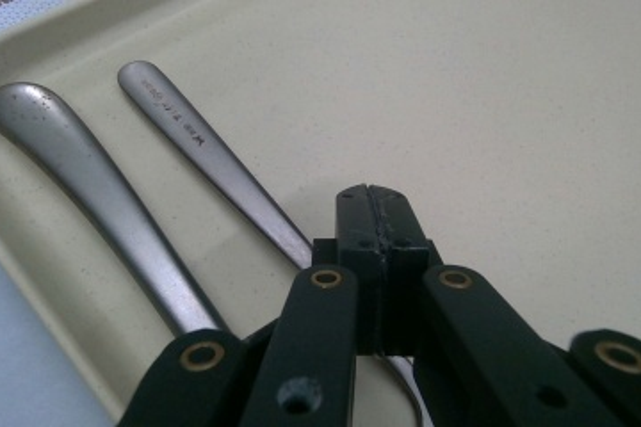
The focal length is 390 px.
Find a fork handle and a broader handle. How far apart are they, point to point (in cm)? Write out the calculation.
Fork handle: pixel (209, 161), depth ≈ 11.6 cm
Broader handle: pixel (84, 178), depth ≈ 10.1 cm
Difference across the image ≈ 2.9 cm
Depth difference = 11.6 - 10.1 = 1.5 cm
Total distance = √(difference across the image² + depth difference²) = √(2.9² + 1.5²) = 3.3 cm
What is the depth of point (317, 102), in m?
0.13
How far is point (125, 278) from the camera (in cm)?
9.9
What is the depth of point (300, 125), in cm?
12.7
